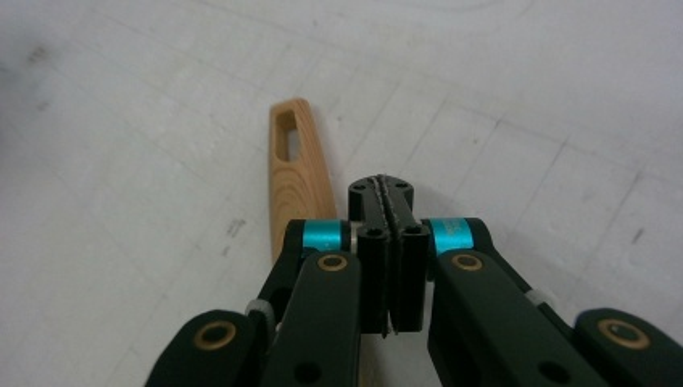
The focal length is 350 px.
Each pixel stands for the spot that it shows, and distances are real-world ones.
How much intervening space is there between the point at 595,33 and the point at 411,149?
6.6 cm

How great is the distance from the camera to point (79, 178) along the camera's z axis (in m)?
0.19

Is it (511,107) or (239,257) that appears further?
(239,257)

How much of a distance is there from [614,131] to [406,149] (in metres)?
0.06

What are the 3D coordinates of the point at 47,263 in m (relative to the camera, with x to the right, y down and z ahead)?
(-0.148, 0.035, 0.175)

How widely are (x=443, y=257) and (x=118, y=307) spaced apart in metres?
0.14

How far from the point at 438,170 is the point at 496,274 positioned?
0.05 metres

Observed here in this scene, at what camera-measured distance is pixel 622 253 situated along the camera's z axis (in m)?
0.09

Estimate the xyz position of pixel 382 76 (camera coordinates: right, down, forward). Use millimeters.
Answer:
(16, -44, 133)

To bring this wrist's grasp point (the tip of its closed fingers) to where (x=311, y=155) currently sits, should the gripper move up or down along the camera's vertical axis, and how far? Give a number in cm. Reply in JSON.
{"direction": "up", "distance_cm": 2.0}

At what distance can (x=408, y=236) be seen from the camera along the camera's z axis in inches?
2.87

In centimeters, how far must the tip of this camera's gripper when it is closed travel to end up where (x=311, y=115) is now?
4.9

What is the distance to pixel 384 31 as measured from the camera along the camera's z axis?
139 mm

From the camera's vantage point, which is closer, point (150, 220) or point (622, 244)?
point (622, 244)

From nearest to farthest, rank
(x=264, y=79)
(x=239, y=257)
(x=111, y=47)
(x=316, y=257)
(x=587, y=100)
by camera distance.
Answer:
(x=316, y=257) → (x=587, y=100) → (x=239, y=257) → (x=264, y=79) → (x=111, y=47)

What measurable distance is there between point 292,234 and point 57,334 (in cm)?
14.8

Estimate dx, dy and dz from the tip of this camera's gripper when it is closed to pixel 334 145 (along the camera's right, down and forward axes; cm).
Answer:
(-1.1, -2.4, 1.9)

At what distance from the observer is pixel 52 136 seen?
209mm

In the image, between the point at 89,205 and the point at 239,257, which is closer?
the point at 239,257

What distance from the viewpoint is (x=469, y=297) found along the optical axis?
59 millimetres

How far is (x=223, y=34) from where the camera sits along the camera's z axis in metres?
0.18

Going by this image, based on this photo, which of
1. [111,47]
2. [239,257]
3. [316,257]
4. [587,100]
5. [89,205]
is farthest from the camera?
[111,47]

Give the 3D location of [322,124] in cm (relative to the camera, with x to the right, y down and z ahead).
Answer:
(-0.7, -2.6, 13.6)

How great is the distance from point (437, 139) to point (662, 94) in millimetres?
61

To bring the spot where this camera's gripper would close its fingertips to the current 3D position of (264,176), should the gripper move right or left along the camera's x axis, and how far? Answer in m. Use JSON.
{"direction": "left", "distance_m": 0.039}

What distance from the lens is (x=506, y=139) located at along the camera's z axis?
108 millimetres

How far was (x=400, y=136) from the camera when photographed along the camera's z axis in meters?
0.12
